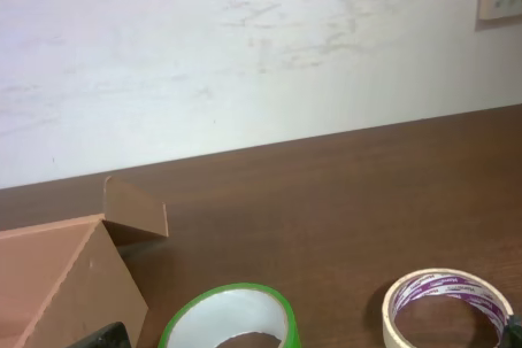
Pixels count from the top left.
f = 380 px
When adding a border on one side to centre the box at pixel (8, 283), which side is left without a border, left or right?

right

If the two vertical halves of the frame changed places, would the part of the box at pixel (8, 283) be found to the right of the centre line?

yes

